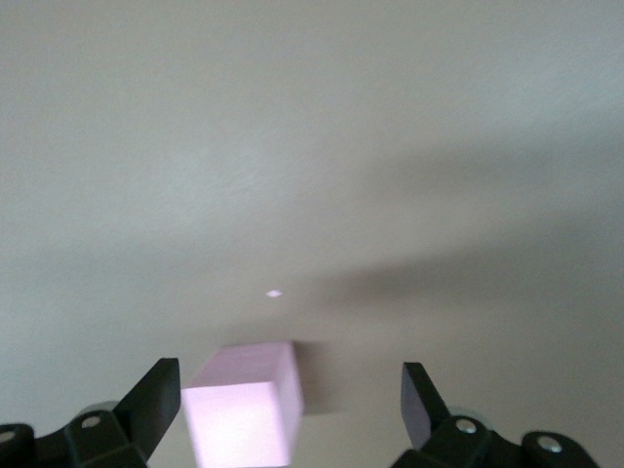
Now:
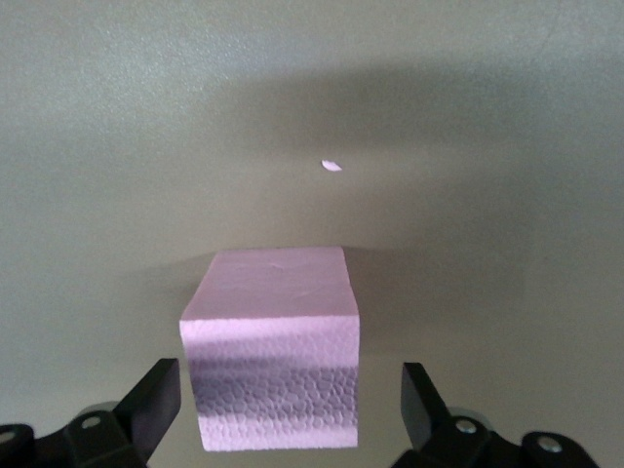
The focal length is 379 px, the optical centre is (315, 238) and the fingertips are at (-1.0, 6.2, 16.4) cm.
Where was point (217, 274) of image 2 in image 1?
[212, 362]
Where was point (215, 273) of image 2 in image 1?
[212, 361]
